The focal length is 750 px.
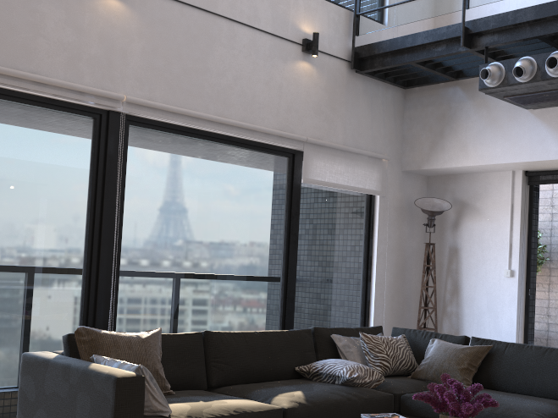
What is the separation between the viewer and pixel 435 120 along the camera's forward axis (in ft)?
21.5

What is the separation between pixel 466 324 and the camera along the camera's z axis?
21.5 feet

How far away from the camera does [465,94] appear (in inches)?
249

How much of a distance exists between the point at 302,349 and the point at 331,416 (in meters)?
0.89

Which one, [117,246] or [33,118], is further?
[117,246]

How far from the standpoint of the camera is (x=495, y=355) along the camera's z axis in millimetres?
5043

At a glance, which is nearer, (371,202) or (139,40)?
(139,40)

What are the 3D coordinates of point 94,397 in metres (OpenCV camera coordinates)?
(-0.86, 0.88, 3.52)

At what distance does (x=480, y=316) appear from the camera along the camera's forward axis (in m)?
6.46

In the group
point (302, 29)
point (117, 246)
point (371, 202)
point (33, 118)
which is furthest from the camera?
point (371, 202)

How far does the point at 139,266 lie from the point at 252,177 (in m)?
1.17

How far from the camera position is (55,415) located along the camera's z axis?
12.4 feet

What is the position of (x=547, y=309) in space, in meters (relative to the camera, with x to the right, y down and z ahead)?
(3.42, 1.28, 9.36)

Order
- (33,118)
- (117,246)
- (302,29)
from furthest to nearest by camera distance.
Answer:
(302,29), (117,246), (33,118)

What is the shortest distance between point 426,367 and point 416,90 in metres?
2.68

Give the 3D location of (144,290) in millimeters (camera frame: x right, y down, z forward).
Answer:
(-892, 544, 5026)

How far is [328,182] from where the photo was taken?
610cm

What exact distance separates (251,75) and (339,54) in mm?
1003

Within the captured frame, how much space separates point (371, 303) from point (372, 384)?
65.3 inches

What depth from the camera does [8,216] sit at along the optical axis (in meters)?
4.43

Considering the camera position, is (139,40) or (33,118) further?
(139,40)

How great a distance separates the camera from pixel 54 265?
4.61 m

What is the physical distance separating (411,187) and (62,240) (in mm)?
3401
